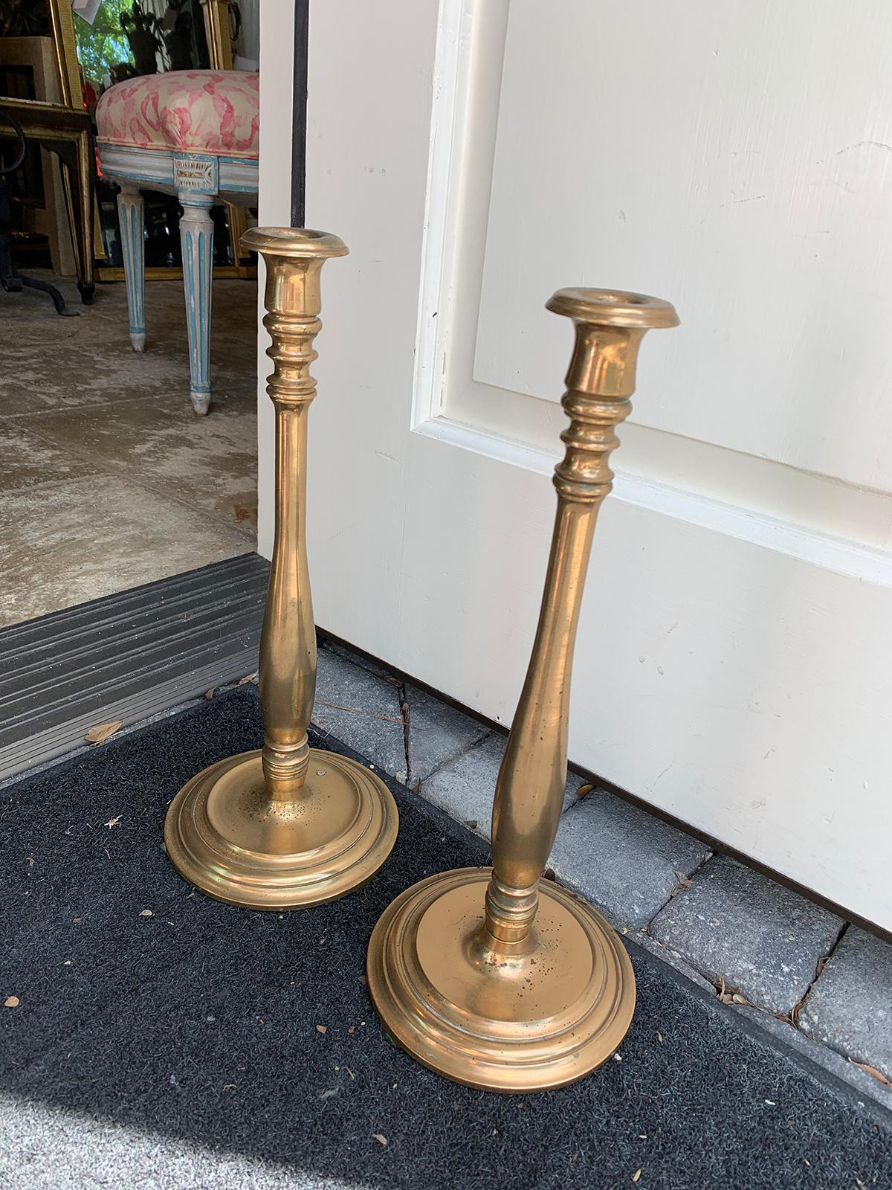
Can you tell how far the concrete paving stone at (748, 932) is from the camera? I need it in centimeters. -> 90.9 centimetres
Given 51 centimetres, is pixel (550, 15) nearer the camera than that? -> no
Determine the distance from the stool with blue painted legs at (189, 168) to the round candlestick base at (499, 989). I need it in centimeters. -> 140.4 centimetres
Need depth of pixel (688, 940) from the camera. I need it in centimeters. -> 89.7 centimetres
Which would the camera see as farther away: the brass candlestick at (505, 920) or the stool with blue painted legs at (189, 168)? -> the stool with blue painted legs
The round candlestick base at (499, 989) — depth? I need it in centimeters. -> 80.4 centimetres
